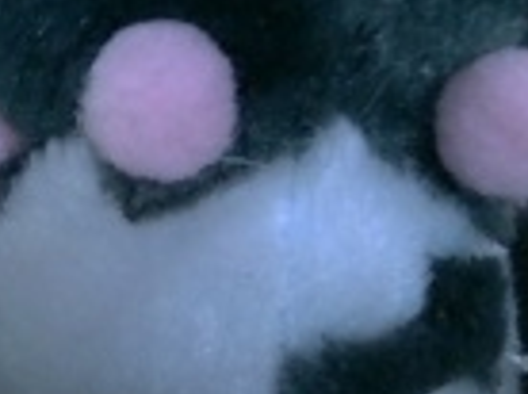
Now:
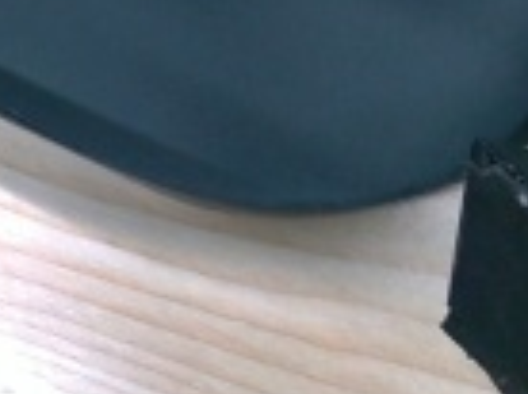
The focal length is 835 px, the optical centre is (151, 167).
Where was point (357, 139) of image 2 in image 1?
out of view
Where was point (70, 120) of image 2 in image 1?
out of view
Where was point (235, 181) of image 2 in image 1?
out of view
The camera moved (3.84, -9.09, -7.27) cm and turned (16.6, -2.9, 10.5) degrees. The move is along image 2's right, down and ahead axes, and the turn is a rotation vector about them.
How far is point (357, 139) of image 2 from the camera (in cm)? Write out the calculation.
Match in image 1: out of view, so can't triangulate
Depth: about 17.8 cm
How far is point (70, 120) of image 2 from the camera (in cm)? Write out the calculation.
Match in image 1: out of view, so can't triangulate
Depth: about 18.3 cm
